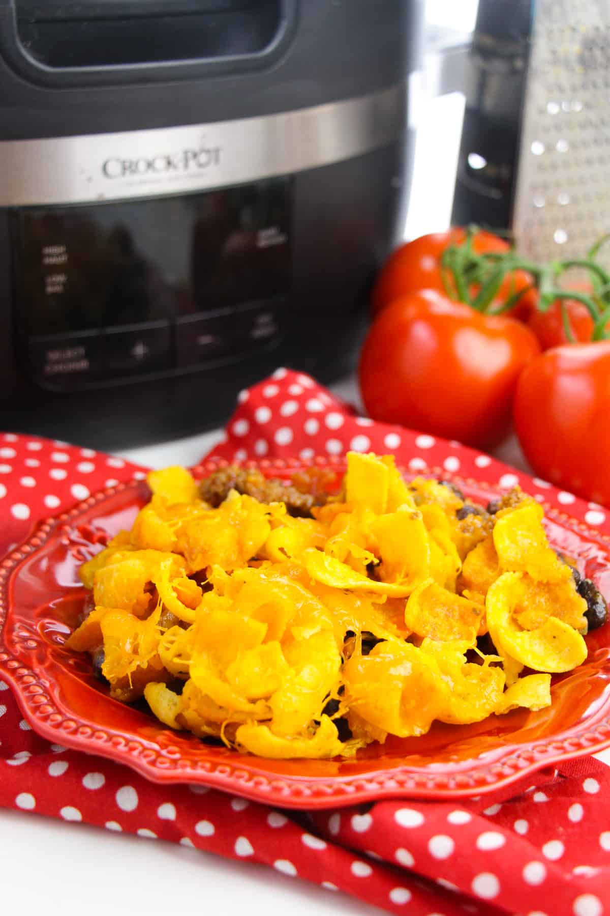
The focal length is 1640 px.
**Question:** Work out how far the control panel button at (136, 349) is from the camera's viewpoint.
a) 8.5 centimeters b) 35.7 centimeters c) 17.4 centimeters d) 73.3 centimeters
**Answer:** d) 73.3 centimeters

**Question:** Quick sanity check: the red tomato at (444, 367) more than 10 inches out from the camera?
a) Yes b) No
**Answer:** a) Yes

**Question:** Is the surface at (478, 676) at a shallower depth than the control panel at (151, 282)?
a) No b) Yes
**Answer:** b) Yes

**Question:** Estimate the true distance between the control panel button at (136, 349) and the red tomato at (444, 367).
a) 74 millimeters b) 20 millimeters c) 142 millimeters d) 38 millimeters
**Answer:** c) 142 millimeters

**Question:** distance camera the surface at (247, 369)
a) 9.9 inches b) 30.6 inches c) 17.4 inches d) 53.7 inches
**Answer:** b) 30.6 inches

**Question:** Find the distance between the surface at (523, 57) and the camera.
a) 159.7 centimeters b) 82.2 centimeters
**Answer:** b) 82.2 centimeters

